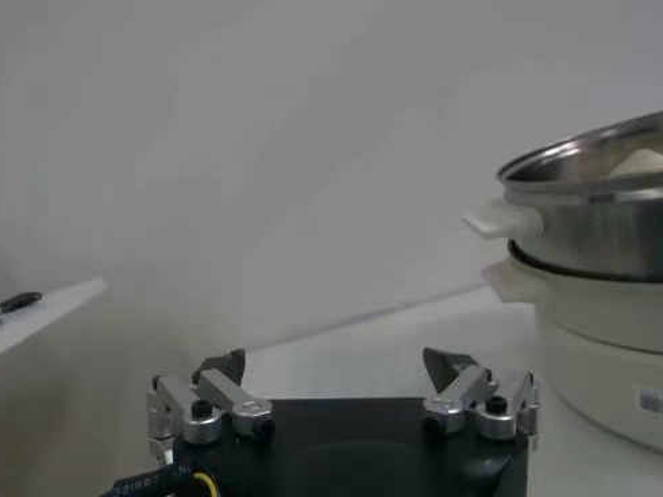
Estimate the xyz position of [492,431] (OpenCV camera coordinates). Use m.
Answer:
(0.055, 0.062, 0.152)

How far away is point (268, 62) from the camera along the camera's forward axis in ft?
2.20

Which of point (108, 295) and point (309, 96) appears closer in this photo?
point (309, 96)

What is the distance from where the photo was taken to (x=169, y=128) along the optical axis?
69.4cm

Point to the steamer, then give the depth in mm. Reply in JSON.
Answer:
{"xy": [632, 230], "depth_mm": 298}

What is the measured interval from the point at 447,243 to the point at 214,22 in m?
0.50

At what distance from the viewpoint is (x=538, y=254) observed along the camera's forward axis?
1.256 ft

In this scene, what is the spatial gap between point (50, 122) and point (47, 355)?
0.42m

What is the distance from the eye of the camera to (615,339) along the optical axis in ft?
1.12

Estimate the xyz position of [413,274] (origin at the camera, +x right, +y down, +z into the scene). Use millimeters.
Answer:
(137, 44, 747)

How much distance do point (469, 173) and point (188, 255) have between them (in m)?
0.48

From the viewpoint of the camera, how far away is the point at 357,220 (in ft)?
2.38

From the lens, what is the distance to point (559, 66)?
0.67 metres

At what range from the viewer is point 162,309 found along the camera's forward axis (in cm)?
76.4

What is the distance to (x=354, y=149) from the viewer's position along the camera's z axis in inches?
27.59

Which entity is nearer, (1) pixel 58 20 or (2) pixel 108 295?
(1) pixel 58 20

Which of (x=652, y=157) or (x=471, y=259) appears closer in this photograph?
(x=652, y=157)

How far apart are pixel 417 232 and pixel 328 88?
0.27 m
